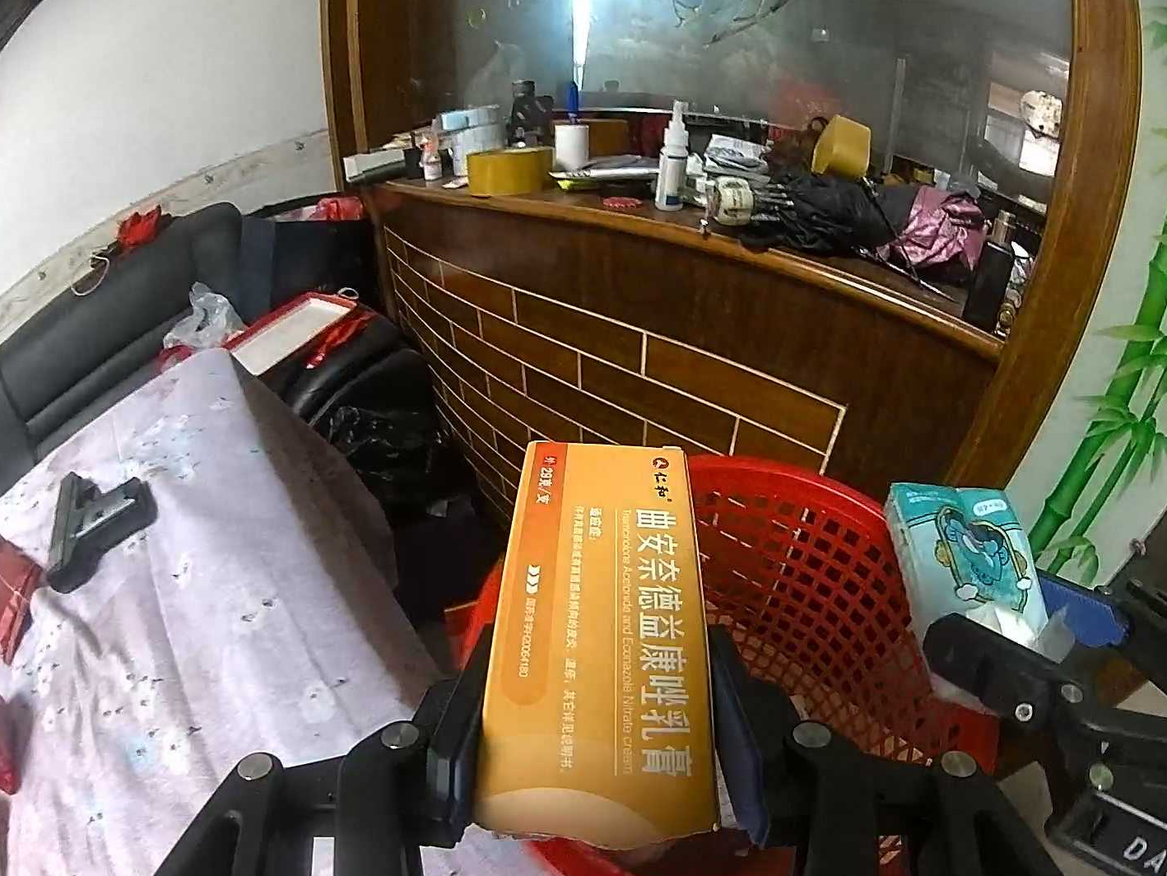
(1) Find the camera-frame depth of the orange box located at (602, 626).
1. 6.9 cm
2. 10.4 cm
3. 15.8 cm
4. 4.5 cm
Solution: 2
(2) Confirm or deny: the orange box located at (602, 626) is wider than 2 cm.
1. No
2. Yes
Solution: 2
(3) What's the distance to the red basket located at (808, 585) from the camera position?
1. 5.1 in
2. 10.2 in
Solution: 2
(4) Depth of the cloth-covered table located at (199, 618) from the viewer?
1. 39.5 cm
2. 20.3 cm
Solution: 2
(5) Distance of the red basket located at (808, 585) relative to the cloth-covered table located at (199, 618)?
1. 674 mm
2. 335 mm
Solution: 2
